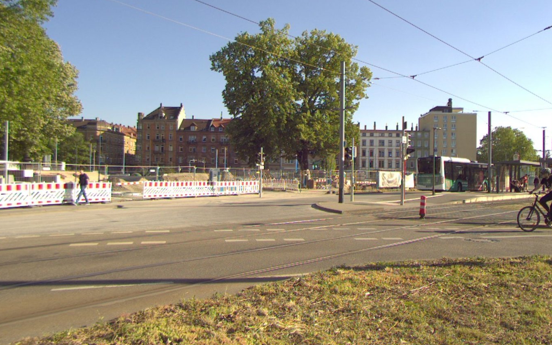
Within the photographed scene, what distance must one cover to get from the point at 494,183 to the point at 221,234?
110 feet

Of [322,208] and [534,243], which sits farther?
[322,208]

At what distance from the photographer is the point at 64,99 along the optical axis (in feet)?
129

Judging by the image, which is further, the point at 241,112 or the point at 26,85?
the point at 241,112

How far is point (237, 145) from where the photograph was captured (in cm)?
5270

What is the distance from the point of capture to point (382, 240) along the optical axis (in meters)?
9.00

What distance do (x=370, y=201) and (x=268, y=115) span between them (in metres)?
29.0

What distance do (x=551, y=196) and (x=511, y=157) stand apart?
87.0 feet

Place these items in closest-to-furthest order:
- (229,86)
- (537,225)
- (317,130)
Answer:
(537,225) < (317,130) < (229,86)

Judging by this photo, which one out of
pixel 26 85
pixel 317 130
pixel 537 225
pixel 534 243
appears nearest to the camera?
pixel 534 243

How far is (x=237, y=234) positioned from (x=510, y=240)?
624 centimetres

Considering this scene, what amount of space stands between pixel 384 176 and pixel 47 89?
31129mm

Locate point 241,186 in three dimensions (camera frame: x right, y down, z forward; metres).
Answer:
(-3.16, 1.28, 37.48)

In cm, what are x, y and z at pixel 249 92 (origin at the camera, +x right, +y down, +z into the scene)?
(-314, -924, 4833)

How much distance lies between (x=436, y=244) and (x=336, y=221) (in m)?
4.56

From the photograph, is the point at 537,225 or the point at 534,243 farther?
the point at 537,225

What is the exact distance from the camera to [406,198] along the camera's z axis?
76.1 feet

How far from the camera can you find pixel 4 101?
27.7 m

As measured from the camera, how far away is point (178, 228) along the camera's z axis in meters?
10.6

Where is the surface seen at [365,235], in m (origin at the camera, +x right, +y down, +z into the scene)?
(2.18, 1.47, 9.69)

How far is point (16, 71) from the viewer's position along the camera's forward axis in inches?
1034

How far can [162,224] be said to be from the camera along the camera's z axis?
11139 mm

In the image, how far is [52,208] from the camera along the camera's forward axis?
56.9 ft
